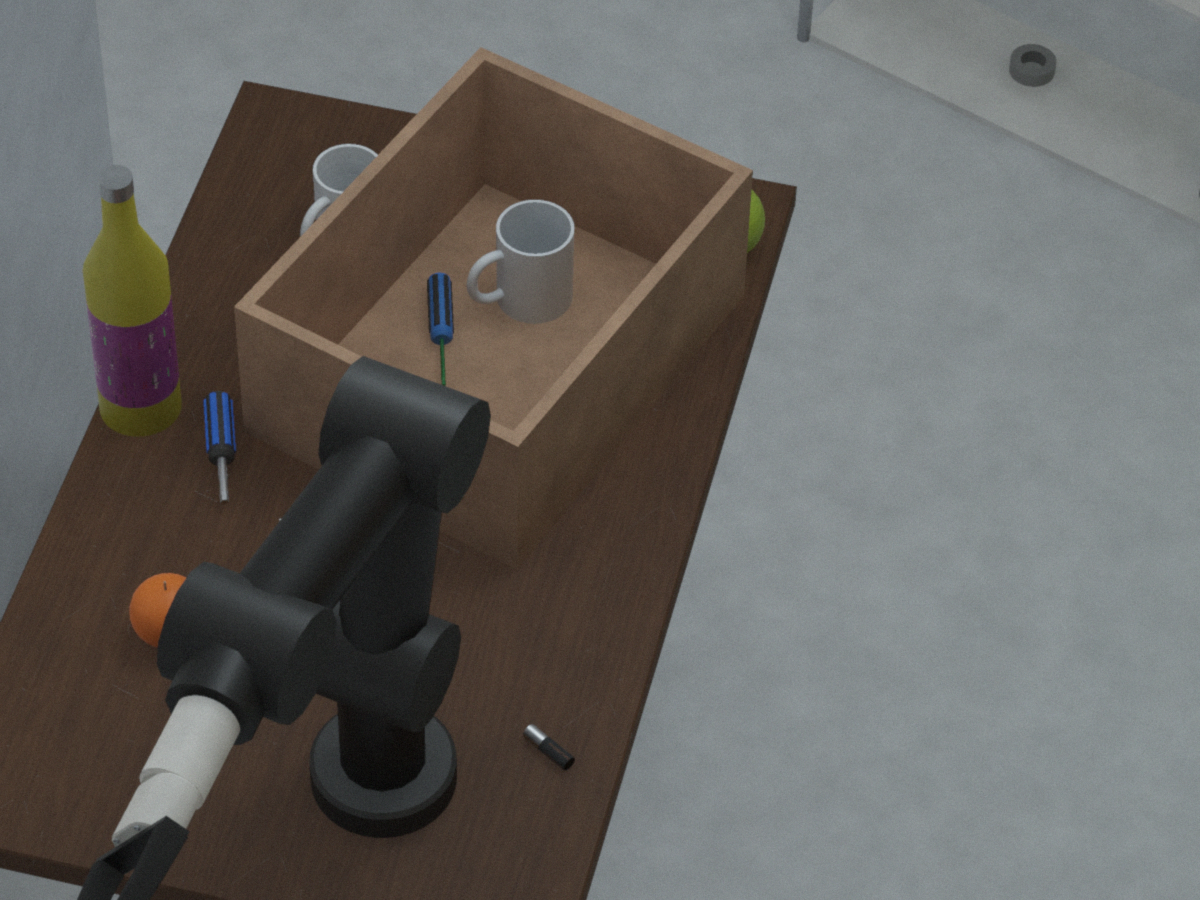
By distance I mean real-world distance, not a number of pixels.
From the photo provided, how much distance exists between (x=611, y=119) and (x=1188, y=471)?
3.610ft

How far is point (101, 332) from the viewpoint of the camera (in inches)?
131.35

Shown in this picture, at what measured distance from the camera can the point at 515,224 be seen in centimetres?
352.1

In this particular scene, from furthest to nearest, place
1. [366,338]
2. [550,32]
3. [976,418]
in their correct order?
[550,32] > [976,418] > [366,338]

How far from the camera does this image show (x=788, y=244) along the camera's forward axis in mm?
4509

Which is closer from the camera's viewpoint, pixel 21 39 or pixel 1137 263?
pixel 21 39

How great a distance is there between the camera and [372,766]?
10.214 feet

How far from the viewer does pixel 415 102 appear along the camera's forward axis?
465.4 centimetres

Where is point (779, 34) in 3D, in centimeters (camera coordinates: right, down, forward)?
(22.9, -53.0, 474.9)

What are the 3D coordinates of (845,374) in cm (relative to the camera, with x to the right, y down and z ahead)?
(28.8, -8.9, 437.4)

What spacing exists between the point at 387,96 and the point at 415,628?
1.760m

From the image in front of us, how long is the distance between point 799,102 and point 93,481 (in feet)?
5.016

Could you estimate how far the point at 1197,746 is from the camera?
4.034 meters

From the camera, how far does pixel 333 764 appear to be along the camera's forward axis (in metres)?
3.156

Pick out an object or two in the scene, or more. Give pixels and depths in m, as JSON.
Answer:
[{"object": "battery", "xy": [548, 747], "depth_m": 3.198}, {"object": "mug", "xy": [530, 263], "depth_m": 3.469}]

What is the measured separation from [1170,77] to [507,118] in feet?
4.641

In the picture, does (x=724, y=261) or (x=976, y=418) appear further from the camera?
(x=976, y=418)

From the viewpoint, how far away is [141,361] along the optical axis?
3.357 metres
